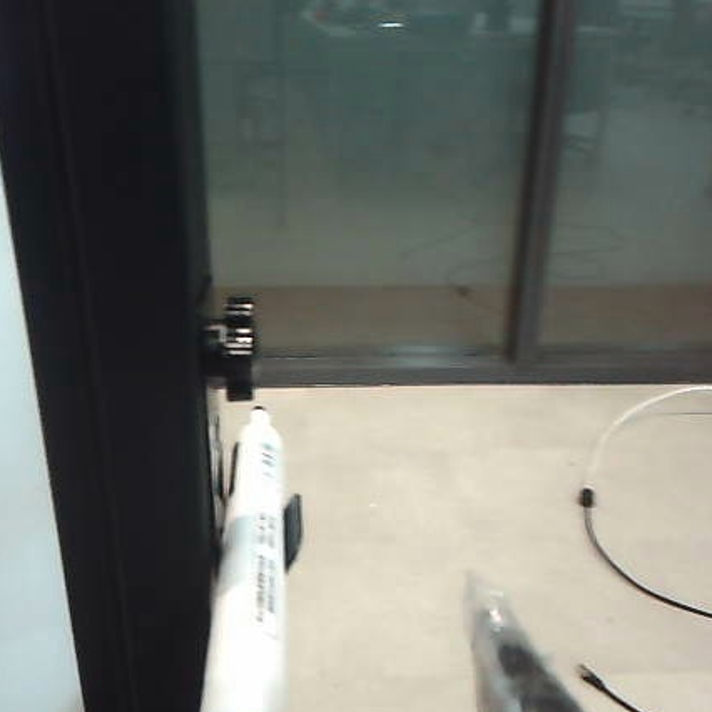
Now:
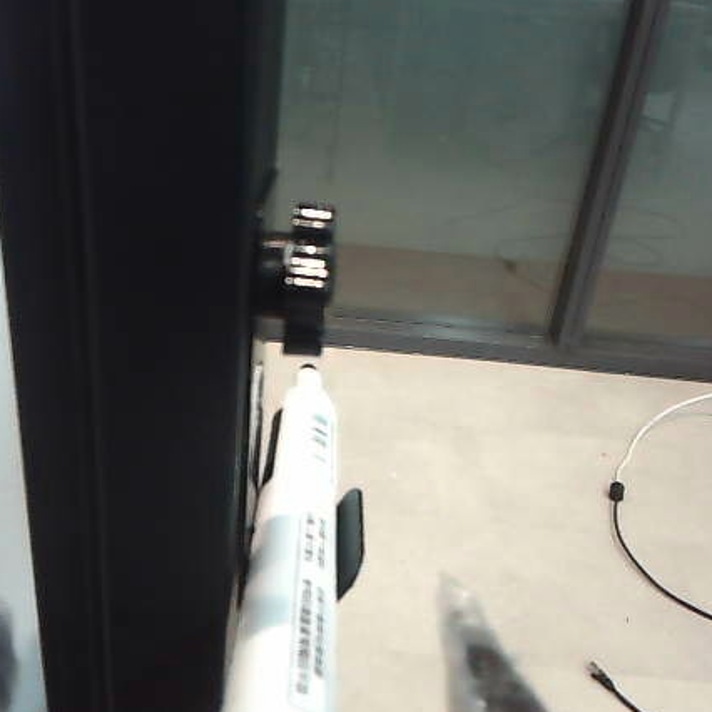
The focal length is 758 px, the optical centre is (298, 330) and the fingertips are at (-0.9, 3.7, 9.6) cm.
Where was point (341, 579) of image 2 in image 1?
[290, 555]
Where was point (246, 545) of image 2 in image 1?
[217, 540]
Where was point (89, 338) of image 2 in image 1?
[97, 399]
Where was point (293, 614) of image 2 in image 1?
[252, 577]
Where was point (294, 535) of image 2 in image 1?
[251, 528]
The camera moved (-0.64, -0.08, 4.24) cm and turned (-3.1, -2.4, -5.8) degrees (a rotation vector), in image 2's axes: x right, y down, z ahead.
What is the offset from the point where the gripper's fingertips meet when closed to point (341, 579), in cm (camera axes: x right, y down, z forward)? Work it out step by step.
Match in image 1: (290, 555)
Lens distortion: small
With the camera's turn undone = (290, 555) rotated by (3.1, 2.4, 5.8) degrees = (301, 511)
Disparity in y = 511 - 579 = -68 px
Pixels from centre = 511 - 330 = 181 px
Depth = (focal length * move down - pixels from centre * move ahead) / disparity = (758 * (-0.08) - 181 * 4.24) / (-68) = (-60.64 - 767.44) / (-68) = -828.08 / (-68) = 12.2 cm
Right of the camera = (x - centre x) * depth / focal length = (341 - 298) * 12.2 / 758 = 0.7 cm
Down from the camera = (y - centre y) * depth / focal length = (579 - 330) * 12.2 / 758 = 4.0 cm
From the fingertips = (right, down, depth) - fingertips = (0.7, 4.0, 12.2) - (-0.9, 3.7, 9.6) = (1.6, 0.3, 2.6) cm
Between the fingers? no
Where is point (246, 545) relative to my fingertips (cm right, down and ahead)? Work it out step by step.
Match in image 1: (217, 540)
Lens distortion: small
With the camera's turn undone = (217, 540) rotated by (3.1, 2.4, 5.8) degrees = (231, 488)
Disparity in y = 488 - 545 = -57 px
Pixels from centre = 488 - 330 = 158 px
Depth = (focal length * move down - pixels from centre * move ahead) / disparity = (758 * (-0.08) - 158 * 4.24) / (-57) = (-60.64 - 669.92) / (-57) = -730.56 / (-57) = 12.8 cm
Right of the camera = (x - centre x) * depth / focal length = (246 - 298) * 12.8 / 758 = -0.9 cm
Down from the camera = (y - centre y) * depth / focal length = (545 - 330) * 12.8 / 758 = 3.6 cm
From the fingertips = (right, down, depth) - fingertips = (-0.9, 3.6, 12.8) - (-0.9, 3.7, 9.6) = (0.0, -0.1, 3.2) cm
Between the fingers? no
